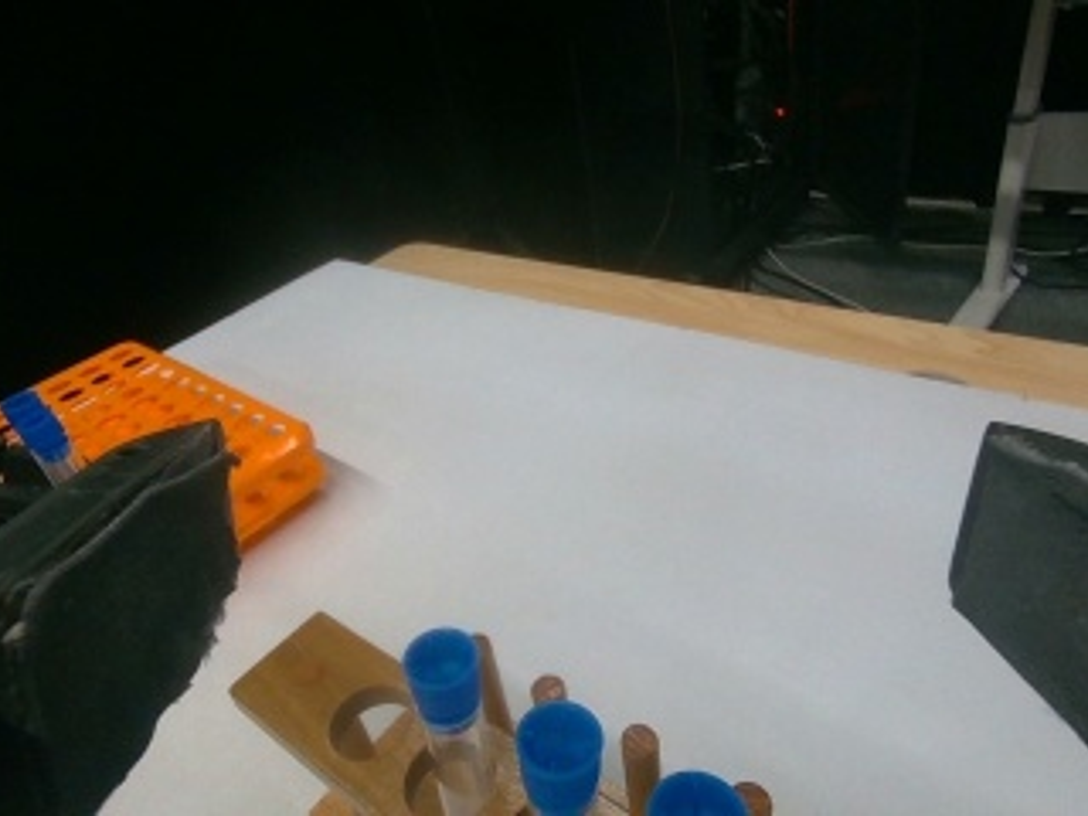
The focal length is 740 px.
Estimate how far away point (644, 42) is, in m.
1.430
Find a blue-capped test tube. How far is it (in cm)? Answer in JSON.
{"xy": [443, 657], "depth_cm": 16.4}
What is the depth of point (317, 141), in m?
1.386
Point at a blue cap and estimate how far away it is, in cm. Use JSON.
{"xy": [559, 729], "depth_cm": 14.1}
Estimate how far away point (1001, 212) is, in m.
1.483
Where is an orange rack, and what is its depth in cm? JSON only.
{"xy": [124, 396], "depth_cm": 48.1}
